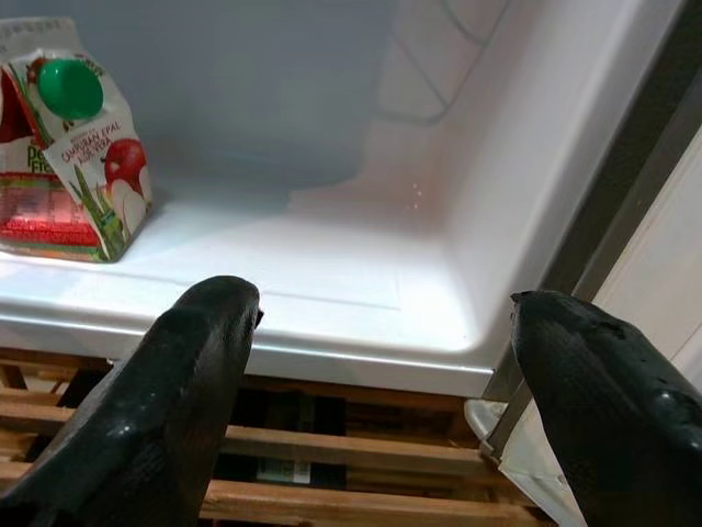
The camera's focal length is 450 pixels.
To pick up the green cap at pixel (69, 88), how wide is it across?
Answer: About 1.3 inches.
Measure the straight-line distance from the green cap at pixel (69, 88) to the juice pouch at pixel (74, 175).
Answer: About 1.8 inches.
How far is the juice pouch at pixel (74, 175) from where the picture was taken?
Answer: About 9.7 inches.
